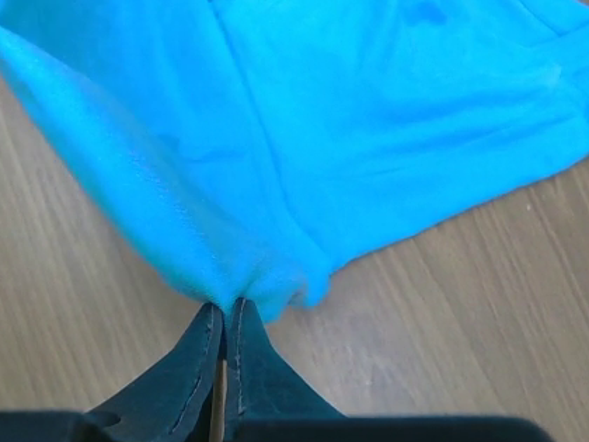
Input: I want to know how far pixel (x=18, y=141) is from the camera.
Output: 32.4 cm.
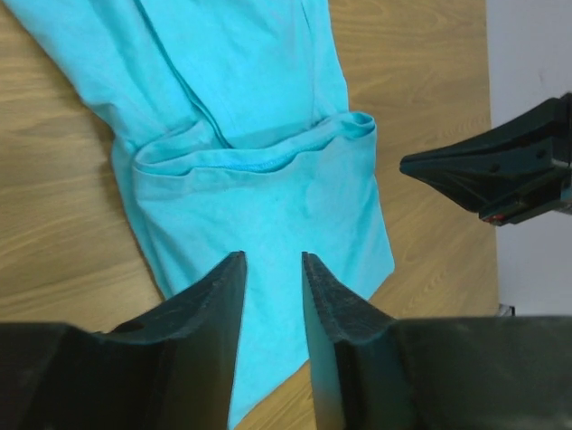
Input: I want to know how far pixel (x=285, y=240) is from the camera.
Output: 30.4 cm.
